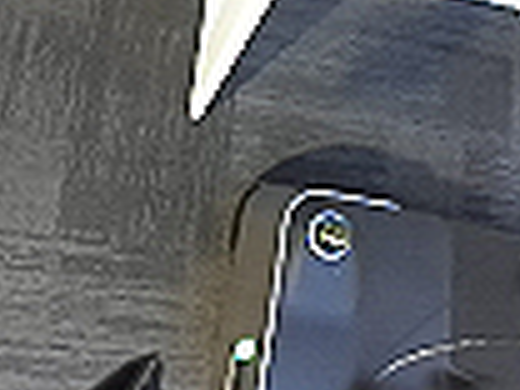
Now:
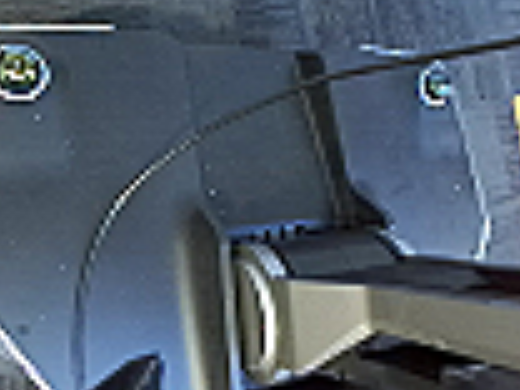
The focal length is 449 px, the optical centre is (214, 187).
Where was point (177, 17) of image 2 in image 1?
[412, 164]
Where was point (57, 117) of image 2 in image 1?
[350, 276]
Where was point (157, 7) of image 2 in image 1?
[396, 151]
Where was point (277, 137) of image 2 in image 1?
[514, 326]
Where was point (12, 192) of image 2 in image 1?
[308, 332]
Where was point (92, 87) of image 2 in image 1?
[379, 255]
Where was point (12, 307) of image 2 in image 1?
out of view
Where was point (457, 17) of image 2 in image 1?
out of view
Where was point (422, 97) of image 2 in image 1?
out of view
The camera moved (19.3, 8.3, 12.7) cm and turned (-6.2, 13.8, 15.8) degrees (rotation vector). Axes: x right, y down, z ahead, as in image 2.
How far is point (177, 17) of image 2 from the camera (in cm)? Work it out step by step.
Same point in image 1: (412, 164)
Lens distortion: small
Without the rotation = (412, 164) rotated by (6.2, -13.8, -15.8) degrees = (277, 82)
Parallax in x = 277 - 177 = 100 px
Pixels from centre = 277 - 214 = 63 px
Depth = (focal length × move right - pixels from centre × move ahead) / parallax = (449 × 19.3 - 63 × 12.7) / 100 = (8665.7 - 800.1) / 100 = 7865.6 / 100 = 78.7 cm
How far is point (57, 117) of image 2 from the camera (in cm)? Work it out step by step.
Same point in image 1: (350, 276)
Lens distortion: small
Without the rotation = (350, 276) rotated by (6.2, -13.8, -15.8) degrees = (250, 200)
Parallax in x = 250 - 57 = 193 px
Pixels from centre = 250 - 214 = 36 px
Depth = (focal length × move right - pixels from centre × move ahead) / parallax = (449 × 19.3 - 36 × 12.7) / 193 = (8665.7 - 457.2) / 193 = 8208.5 / 193 = 42.5 cm
